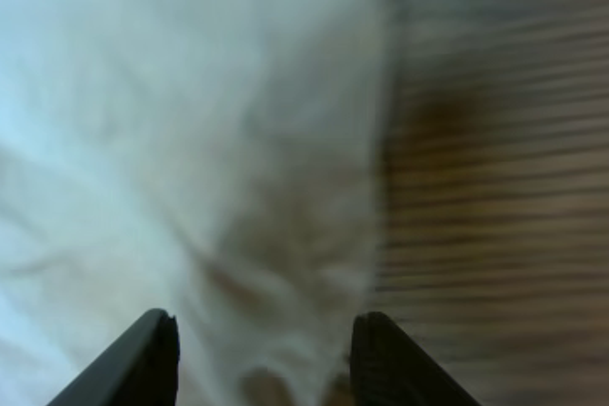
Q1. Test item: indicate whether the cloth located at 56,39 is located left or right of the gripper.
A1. left

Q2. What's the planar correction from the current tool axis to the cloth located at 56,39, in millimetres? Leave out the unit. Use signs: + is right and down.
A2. -61, -31

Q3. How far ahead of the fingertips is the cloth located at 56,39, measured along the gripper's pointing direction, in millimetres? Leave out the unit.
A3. 86

